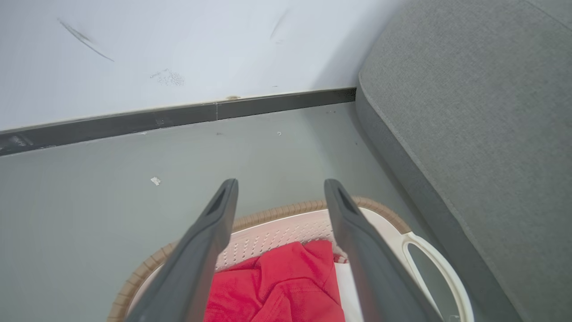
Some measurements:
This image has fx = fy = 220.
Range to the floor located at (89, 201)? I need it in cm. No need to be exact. 31 centimeters
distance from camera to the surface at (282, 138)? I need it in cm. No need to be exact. 45 centimeters
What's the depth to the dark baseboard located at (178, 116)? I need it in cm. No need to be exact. 40 centimeters
